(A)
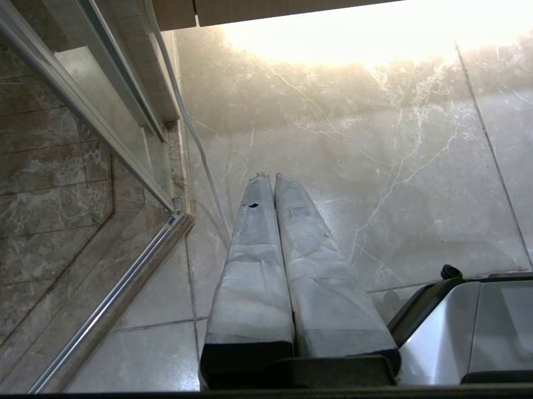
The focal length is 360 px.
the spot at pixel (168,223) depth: 19.6 inches
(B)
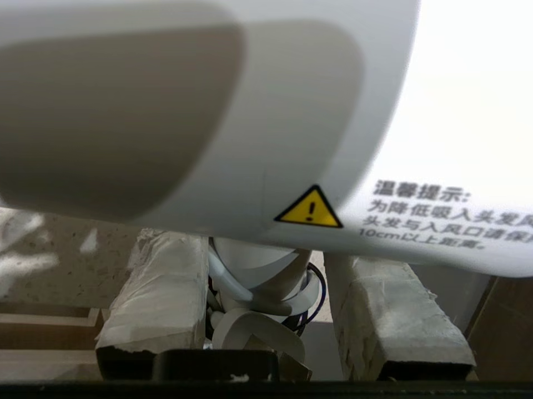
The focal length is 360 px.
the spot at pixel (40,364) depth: 20.6 inches
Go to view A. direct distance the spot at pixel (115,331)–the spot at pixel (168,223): 6.6 inches
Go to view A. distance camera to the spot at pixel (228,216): 21.3 inches
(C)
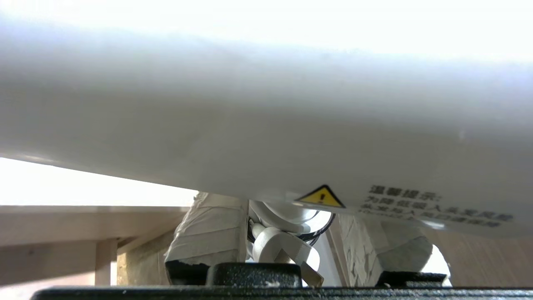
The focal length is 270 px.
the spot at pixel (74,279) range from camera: 26.4 inches
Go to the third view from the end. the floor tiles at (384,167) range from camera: 22.6 inches
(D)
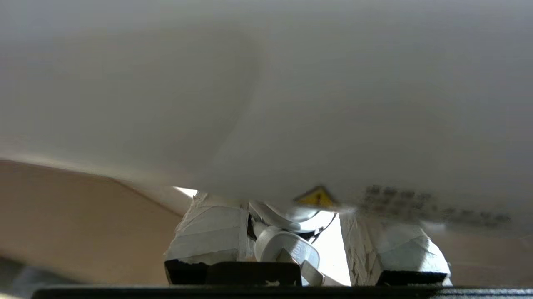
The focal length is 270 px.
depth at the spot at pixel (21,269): 13.7 inches
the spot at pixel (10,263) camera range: 13.3 inches
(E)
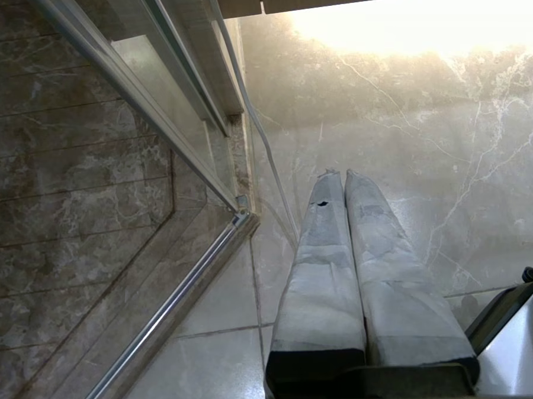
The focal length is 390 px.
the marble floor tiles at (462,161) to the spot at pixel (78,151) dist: 21.8 inches
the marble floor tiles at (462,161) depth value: 20.9 inches
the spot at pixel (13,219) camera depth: 22.3 inches
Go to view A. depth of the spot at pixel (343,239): 21.3 inches
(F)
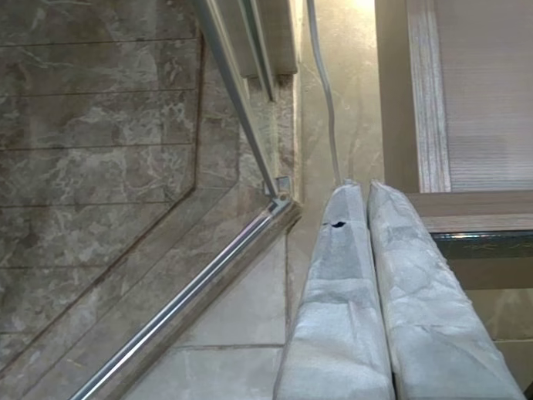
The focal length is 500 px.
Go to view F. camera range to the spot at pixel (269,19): 18.6 inches
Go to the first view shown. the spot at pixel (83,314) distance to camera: 18.2 inches
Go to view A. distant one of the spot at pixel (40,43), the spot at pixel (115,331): the spot at pixel (115,331)
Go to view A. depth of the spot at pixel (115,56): 13.6 inches
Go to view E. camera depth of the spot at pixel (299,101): 23.0 inches
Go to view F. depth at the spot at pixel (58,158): 22.9 inches
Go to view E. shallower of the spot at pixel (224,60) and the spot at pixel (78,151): the spot at pixel (224,60)
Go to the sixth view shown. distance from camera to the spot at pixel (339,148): 22.3 inches
